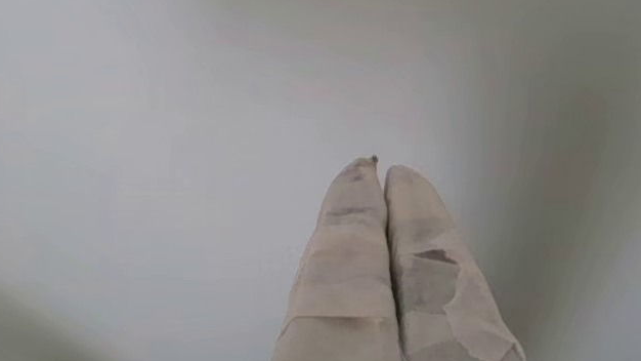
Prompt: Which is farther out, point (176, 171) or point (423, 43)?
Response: Point (176, 171).

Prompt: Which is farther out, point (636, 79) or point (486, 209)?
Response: Point (486, 209).

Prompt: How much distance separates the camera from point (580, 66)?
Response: ~12.8 inches.

